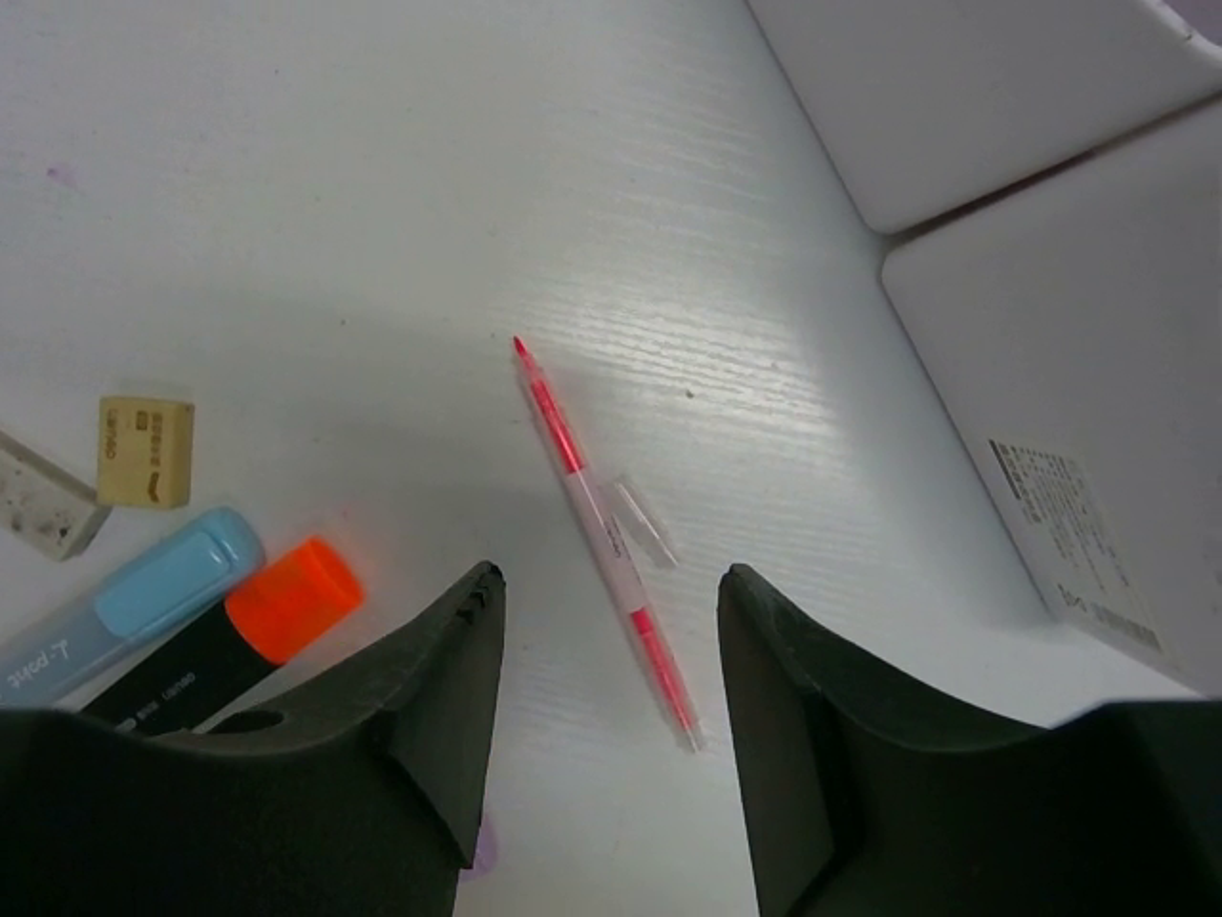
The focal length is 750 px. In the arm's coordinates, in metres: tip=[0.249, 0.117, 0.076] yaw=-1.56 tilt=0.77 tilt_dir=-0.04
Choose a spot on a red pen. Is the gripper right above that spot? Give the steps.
Red pen: pixel (608, 549)
Going straight down, the gripper lands at: (599, 519)
Gap right in the image ≈ 0.003 m
Gap up in the image ≈ -0.010 m
Image right, in the arm's axes = (cos(yaw), sin(yaw)) = (cos(-1.56), sin(-1.56)) = (0.011, -1.000)
Image up, in the arm's axes = (-sin(yaw), cos(yaw)) = (1.000, 0.011)
Move = gap right × image right + gap up × image up = 0.003 × (0.011, -1.000) + (-0.010) × (1.000, 0.011) = (-0.010, -0.003) m
New position = tip + move = (0.249, 0.117) + (-0.010, -0.003) = (0.239, 0.114) m
Length of the move = √((-0.010)² + (-0.003)²) = 0.010 m
Lined up (within 0.02 m)? 0.010 < 0.02, so yes
